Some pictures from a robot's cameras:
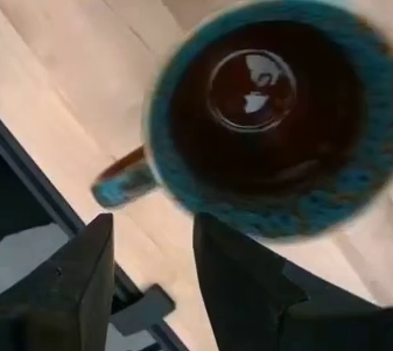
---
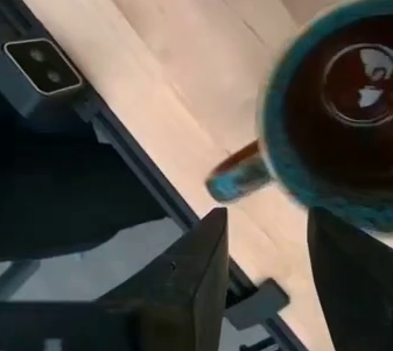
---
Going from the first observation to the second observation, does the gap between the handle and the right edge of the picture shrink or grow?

shrink

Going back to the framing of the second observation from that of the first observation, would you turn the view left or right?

left

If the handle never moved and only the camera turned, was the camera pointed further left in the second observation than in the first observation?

yes

